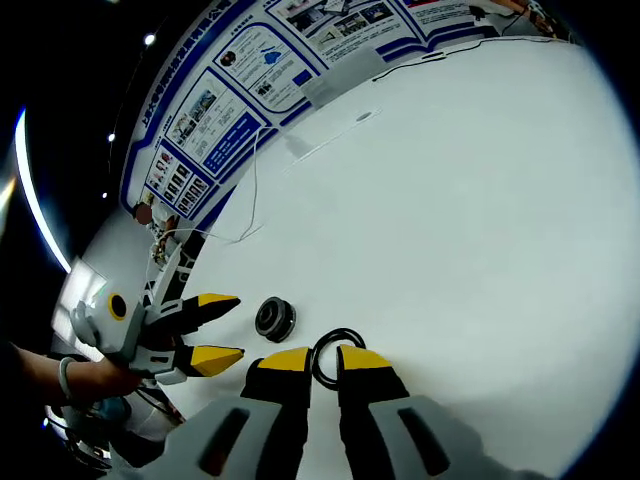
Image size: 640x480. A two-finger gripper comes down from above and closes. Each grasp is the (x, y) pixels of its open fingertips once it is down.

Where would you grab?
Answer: [[265, 349], [291, 293]]

